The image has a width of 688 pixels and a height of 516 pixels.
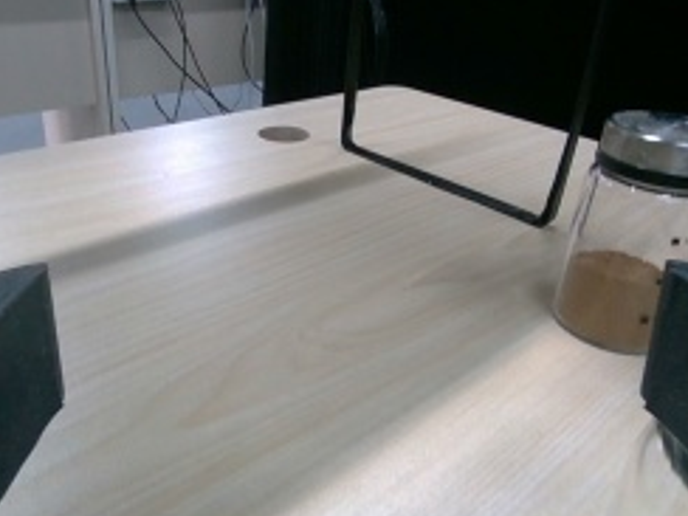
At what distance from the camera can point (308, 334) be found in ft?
1.007

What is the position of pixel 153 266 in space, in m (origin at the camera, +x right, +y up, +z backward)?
(-0.112, -0.005, -0.352)

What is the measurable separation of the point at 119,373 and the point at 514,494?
171 mm

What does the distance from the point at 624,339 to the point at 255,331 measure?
18.2 centimetres

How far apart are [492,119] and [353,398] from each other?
1.574 ft

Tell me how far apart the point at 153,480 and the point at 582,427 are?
17.5cm

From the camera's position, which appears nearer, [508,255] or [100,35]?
[508,255]

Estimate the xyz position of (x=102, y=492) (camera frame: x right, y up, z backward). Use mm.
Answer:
(-86, -84, -215)

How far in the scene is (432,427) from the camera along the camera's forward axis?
25.9 cm

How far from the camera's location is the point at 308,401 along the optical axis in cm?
26.6

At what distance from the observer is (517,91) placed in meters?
1.259

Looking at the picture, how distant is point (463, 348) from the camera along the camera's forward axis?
0.309 metres

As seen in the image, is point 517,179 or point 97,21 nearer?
point 517,179

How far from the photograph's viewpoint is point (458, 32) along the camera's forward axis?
1339 mm

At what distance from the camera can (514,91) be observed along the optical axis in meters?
1.263

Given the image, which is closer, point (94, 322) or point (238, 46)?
point (94, 322)

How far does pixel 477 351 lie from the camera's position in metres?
0.307

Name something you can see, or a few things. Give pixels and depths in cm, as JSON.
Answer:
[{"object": "spice jar", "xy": [644, 229], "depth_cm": 28.7}]
